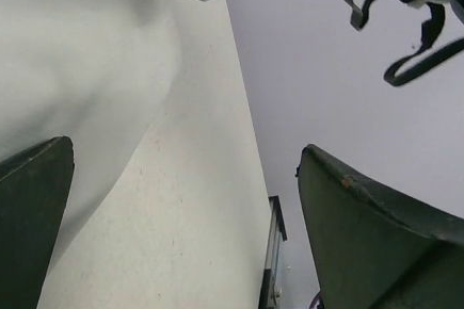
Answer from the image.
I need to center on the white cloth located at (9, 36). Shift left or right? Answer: left
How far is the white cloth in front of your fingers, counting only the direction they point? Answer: about 3.6 cm
